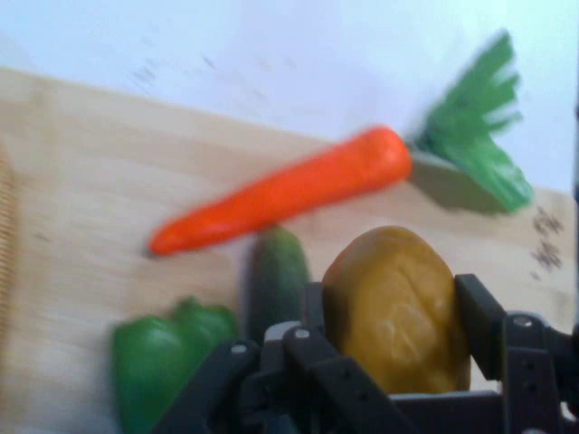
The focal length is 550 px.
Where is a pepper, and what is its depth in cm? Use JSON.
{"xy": [157, 352], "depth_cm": 26.8}
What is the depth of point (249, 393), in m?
0.13
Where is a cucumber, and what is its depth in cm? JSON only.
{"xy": [278, 278], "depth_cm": 31.5}
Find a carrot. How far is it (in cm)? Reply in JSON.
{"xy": [373, 160], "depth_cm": 34.2}
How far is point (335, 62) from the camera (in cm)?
40.7
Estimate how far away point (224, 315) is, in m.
0.29
